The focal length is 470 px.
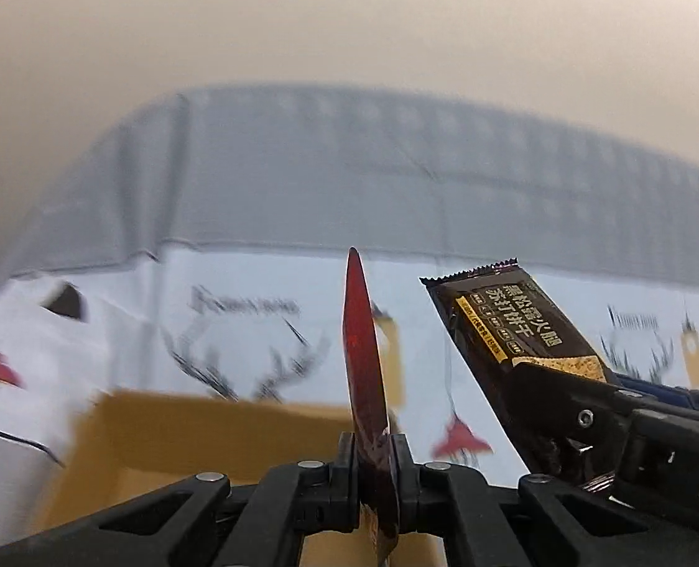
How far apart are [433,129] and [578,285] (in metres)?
0.331

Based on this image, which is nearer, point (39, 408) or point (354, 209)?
point (39, 408)

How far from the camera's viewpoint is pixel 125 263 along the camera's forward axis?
0.559m

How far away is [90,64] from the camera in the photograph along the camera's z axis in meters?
0.696

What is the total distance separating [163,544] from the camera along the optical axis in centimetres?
6.2

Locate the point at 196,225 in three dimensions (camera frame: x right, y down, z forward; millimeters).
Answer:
(-195, -76, 569)

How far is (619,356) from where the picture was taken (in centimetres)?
64.3

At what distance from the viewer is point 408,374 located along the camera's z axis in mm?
562

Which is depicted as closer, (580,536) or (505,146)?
(580,536)

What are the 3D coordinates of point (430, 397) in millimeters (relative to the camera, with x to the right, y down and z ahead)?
(100, 141, 556)

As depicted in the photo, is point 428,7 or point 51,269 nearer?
point 51,269

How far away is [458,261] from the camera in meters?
0.634

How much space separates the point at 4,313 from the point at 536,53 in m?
0.925

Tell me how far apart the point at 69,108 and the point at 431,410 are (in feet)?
2.698

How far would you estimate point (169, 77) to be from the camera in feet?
2.346

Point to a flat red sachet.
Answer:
(365,365)

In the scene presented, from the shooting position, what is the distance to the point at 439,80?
739 millimetres

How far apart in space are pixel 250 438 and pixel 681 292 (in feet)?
2.601

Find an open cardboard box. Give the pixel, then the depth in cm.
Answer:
[188,433], 41.4 cm
